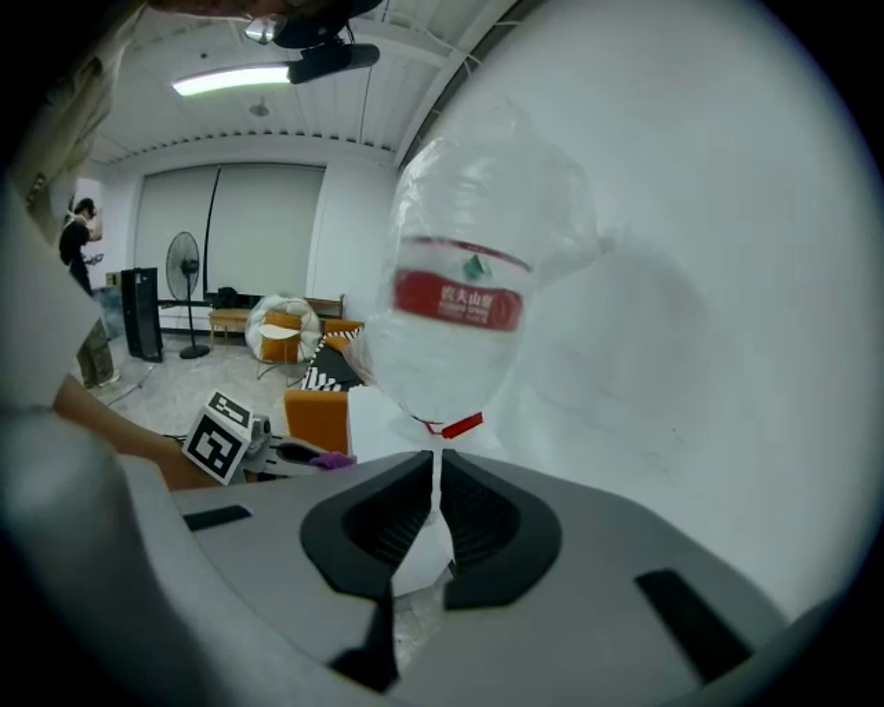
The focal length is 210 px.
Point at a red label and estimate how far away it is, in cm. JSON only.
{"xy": [431, 296], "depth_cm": 26.1}
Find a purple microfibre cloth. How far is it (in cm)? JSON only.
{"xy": [329, 460], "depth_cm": 22.9}
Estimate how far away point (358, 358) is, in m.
0.35
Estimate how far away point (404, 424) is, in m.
0.38
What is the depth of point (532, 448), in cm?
42.3
